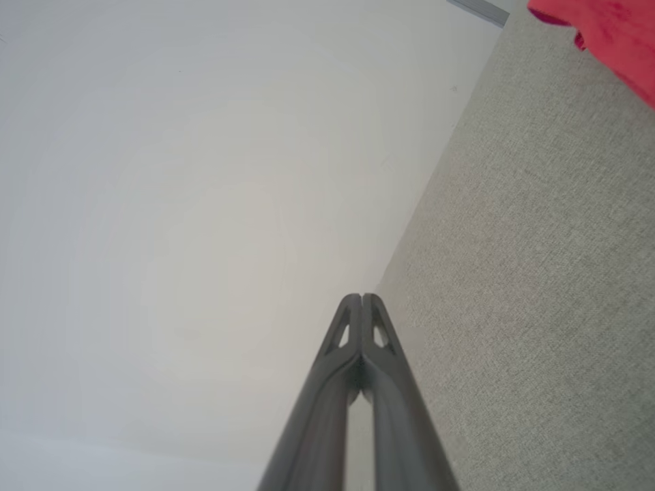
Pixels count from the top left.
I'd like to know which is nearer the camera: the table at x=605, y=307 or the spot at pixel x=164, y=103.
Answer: table at x=605, y=307
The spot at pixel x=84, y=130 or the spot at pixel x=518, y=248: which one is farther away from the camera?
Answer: spot at pixel x=84, y=130
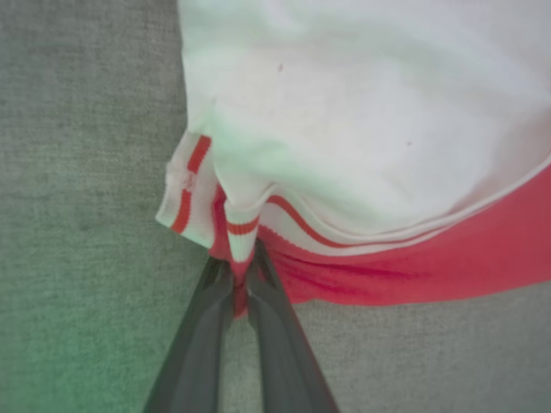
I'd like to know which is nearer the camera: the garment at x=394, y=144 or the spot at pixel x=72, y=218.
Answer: spot at pixel x=72, y=218
